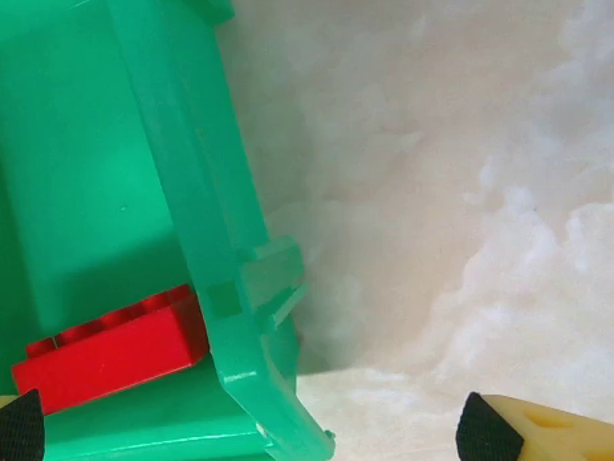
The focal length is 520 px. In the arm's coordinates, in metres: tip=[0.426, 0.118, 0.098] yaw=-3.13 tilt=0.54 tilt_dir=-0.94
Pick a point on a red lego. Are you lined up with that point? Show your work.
Red lego: at (149, 339)
Going straight down, the gripper lands at: (273, 393)
Error right in the picture ≈ -0.050 m
Error up in the picture ≈ 0.000 m
Picture right, in the arm's axes = (cos(yaw), sin(yaw)) = (cos(-3.13), sin(-3.13)) = (-1.000, -0.012)
Picture up, in the arm's axes = (-sin(yaw), cos(yaw)) = (0.012, -1.000)
Move = error right × picture right + error up × picture up = -0.050 × (-1.000, -0.012) + 0.000 × (0.012, -1.000) = (0.050, 0.001) m
New position = tip + move = (0.426, 0.118) + (0.050, 0.001) = (0.476, 0.119) m
Distance to move = √(0.050² + 0.001²) = 0.050 m
Lined up (within 0.02 m)? 0.050 ≥ 0.02, so no
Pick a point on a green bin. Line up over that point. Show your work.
Green bin: at (35, 166)
Going straight down, the gripper lands at: (273, 393)
Error right in the picture ≈ -0.114 m
Error up in the picture ≈ 0.057 m
Picture right, in the arm's axes = (cos(yaw), sin(yaw)) = (cos(-3.13), sin(-3.13)) = (-1.000, -0.012)
Picture up, in the arm's axes = (-sin(yaw), cos(yaw)) = (0.012, -1.000)
Move = error right × picture right + error up × picture up = -0.114 × (-1.000, -0.012) + 0.057 × (0.012, -1.000) = (0.115, -0.056) m
New position = tip + move = (0.426, 0.118) + (0.115, -0.056) = (0.541, 0.062) m
Distance to move = √(0.115² + (-0.056)²) = 0.128 m
Lined up before the move (within 0.02 m)? 0.128 ≥ 0.02, so no
